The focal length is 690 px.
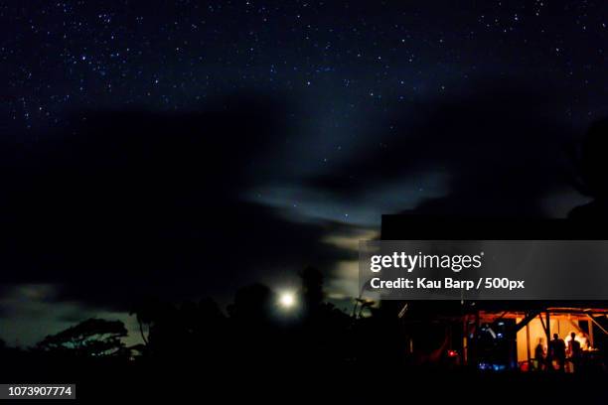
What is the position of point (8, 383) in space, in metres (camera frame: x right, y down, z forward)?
(-7.03, 4.31, 16.34)

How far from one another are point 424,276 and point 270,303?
20.5 ft

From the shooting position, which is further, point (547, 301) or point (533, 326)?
point (533, 326)

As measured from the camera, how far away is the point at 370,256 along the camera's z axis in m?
21.3

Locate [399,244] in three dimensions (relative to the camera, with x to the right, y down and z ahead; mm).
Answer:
(2978, 1312, 21344)

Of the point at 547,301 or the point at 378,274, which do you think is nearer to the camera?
the point at 547,301

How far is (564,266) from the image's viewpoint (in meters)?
20.4

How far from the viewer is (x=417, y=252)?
2130cm

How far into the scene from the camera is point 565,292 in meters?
20.1

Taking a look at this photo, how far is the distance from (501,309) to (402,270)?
14.2ft

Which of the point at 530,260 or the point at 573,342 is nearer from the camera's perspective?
the point at 573,342

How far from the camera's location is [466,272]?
20.0m

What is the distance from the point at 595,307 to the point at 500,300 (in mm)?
2189

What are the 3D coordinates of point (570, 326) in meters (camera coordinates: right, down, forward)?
(7.91, 3.67, 20.38)

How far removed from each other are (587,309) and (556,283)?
3.56 metres

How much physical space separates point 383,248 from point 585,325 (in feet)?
21.0

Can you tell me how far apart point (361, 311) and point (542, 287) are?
5.47 metres

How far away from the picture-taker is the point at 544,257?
20734 millimetres

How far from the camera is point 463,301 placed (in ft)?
57.5

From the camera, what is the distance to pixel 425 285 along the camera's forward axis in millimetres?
19750

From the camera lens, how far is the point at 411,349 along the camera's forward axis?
21.9m
